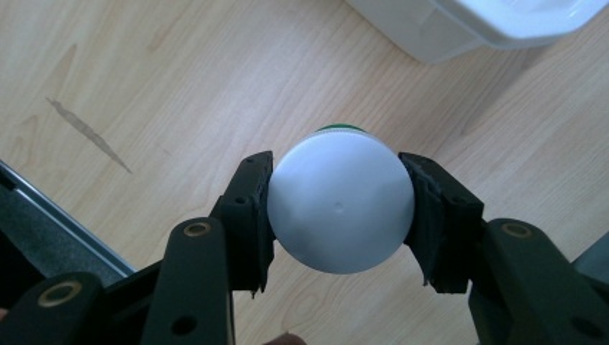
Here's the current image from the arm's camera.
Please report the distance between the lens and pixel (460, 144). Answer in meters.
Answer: Its depth is about 0.225 meters.
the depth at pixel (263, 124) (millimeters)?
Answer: I'd say 238 millimeters.
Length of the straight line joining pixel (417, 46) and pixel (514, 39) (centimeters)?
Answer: Best guess: 10.0 centimeters.
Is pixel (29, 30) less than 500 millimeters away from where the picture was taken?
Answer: yes
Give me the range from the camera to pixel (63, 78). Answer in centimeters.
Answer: Depth: 25.1 centimeters.
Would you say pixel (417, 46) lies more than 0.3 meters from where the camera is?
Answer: no
